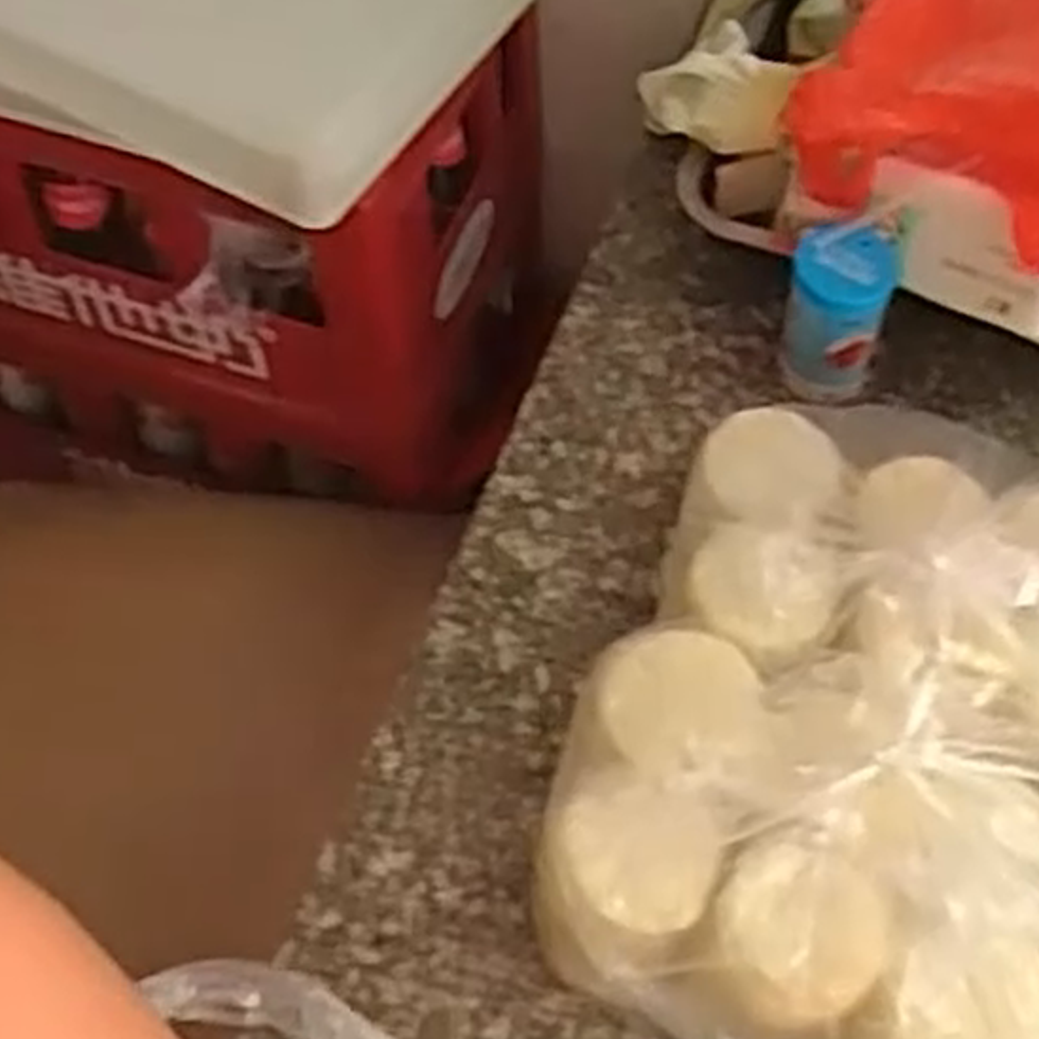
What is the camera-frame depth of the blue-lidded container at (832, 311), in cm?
72.5
